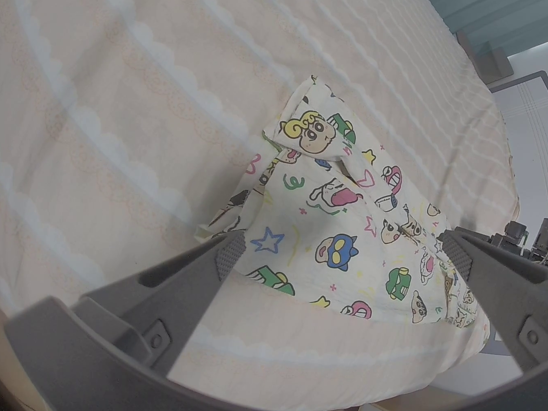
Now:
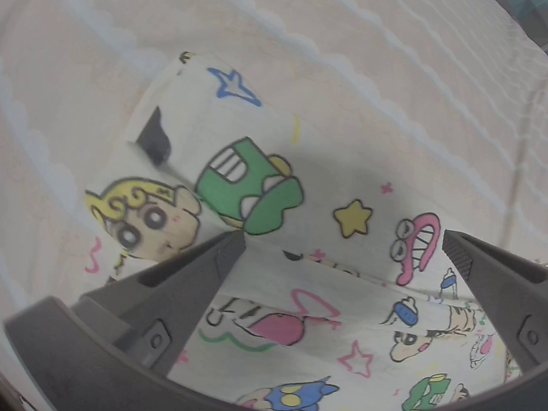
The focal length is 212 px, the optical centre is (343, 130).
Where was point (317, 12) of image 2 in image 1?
[348, 57]
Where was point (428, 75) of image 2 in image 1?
[398, 99]
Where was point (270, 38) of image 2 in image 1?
[331, 71]
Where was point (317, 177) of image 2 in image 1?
[356, 137]
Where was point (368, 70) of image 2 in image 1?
[370, 93]
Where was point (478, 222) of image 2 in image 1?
[420, 186]
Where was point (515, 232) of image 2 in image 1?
[444, 202]
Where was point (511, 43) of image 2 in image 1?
[461, 79]
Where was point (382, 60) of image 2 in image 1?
[376, 88]
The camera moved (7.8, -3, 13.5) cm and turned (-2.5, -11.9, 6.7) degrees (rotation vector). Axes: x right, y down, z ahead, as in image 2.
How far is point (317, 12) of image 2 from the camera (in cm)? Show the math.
Match in image 1: (348, 57)
Lens distortion: too large to triangulate
Depth by eye ≈ 15.6 cm
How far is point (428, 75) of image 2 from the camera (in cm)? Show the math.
Match in image 1: (398, 99)
Lens distortion: too large to triangulate
Depth by eye ≈ 20.6 cm
